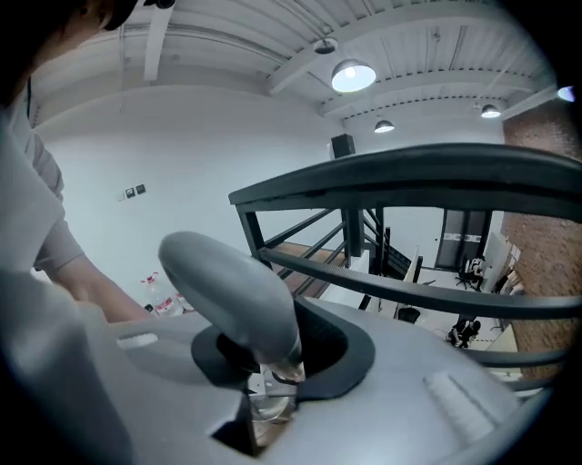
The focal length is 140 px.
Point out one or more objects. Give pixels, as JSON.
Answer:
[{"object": "rounded grey handle", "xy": [232, 291]}]

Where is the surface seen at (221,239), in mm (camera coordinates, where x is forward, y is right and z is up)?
(1684, -864, -133)

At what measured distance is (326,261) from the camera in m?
0.939

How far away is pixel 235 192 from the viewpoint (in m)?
0.432

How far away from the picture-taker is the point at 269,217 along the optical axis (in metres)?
2.214

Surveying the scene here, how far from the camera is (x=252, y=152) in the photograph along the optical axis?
1867 millimetres

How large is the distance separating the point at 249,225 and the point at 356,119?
5683 mm

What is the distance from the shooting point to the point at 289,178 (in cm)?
24.3

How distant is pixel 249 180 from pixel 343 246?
61.19 inches

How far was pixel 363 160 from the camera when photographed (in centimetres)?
15.2

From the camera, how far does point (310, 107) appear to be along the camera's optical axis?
268.9 cm

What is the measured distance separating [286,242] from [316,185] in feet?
7.393

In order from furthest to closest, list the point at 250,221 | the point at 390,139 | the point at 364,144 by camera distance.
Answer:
the point at 364,144
the point at 390,139
the point at 250,221

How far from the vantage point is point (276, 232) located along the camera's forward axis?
7.727 feet

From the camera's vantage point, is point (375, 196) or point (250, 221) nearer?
point (375, 196)

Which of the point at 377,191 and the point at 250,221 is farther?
the point at 250,221

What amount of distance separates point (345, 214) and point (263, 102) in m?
2.354

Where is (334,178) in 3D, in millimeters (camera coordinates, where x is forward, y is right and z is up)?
(190, 68, 75)
